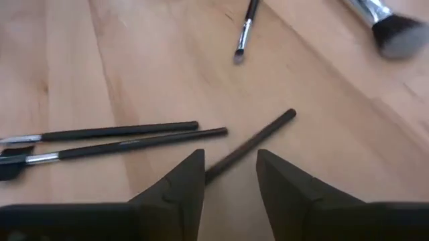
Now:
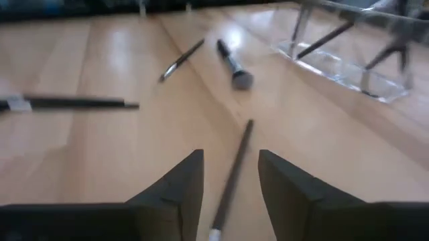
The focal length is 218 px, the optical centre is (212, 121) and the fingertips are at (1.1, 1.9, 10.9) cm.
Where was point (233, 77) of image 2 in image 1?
[379, 37]
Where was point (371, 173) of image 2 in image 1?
out of view
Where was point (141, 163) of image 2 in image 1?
out of view
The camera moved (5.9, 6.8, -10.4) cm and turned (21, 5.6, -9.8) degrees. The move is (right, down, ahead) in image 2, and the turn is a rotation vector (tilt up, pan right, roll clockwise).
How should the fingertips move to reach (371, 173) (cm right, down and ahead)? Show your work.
Same point in image 1: out of view, so can't triangulate
Estimated depth: about 16.2 cm
Right of the camera = (x - centre x) * depth / focal length = (371 - 212) * 16.2 / 218 = 11.8 cm
Down from the camera = (y - centre y) * depth / focal length = (173 - 121) * 16.2 / 218 = 3.9 cm
From the fingertips = (right, down, depth) - fingertips = (11.8, 3.9, 16.2) - (1.1, 1.9, 10.9) = (10.7, 2.0, 5.3) cm
Is that point where the fingertips would close? no
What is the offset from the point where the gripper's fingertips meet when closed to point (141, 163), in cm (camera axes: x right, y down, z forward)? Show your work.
Same point in image 1: out of view, so can't triangulate
Estimated depth: about 16.7 cm
Right of the camera = (x - centre x) * depth / focal length = (141 - 212) * 16.7 / 218 = -5.4 cm
Down from the camera = (y - centre y) * depth / focal length = (163 - 121) * 16.7 / 218 = 3.2 cm
From the fingertips = (right, down, depth) - fingertips = (-5.4, 3.2, 16.7) - (1.1, 1.9, 10.9) = (-6.5, 1.3, 5.8) cm
Is that point where the fingertips would close? no
